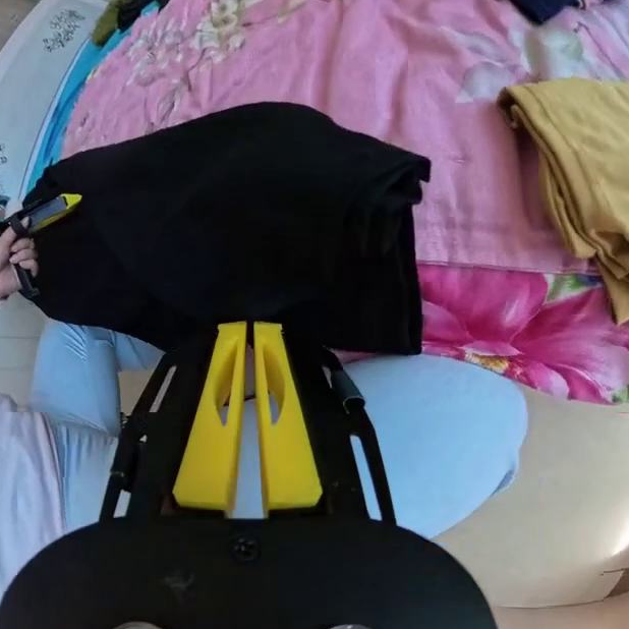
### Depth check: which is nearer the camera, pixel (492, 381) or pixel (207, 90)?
pixel (492, 381)

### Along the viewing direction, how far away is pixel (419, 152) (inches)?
7.0in

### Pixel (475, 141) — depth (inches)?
6.4in

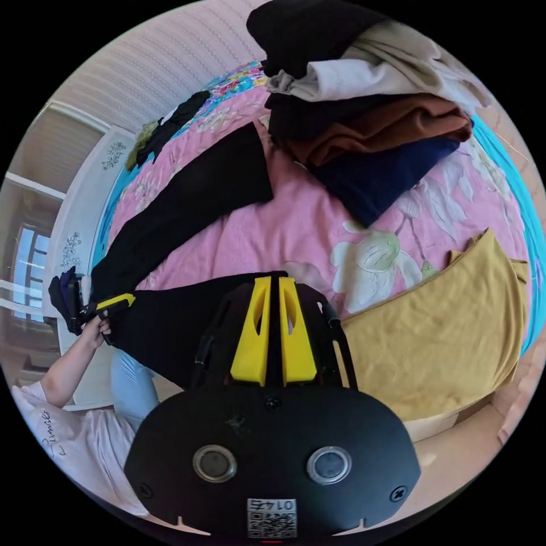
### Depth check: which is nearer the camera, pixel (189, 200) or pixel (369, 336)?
pixel (369, 336)

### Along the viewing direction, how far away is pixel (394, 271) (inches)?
5.6in

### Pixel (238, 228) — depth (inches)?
8.5in

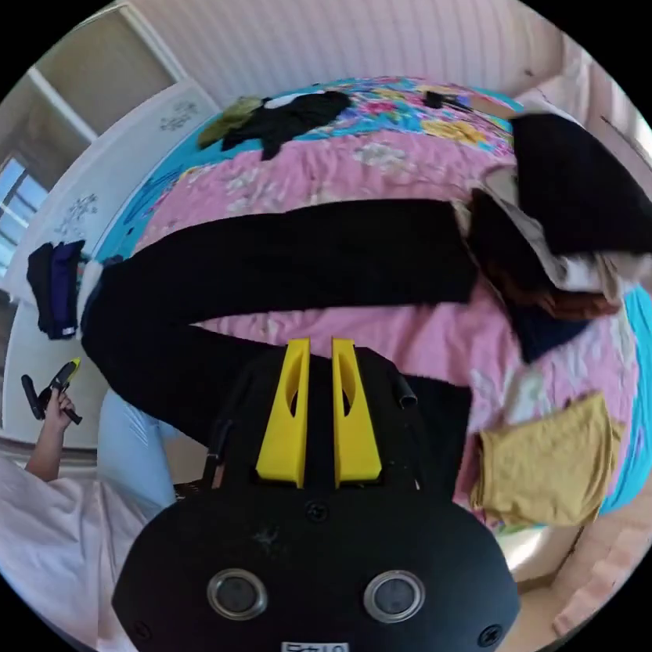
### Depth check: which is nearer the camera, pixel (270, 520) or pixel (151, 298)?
pixel (270, 520)

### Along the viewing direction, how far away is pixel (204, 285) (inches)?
16.5in

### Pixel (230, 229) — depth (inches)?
18.2in

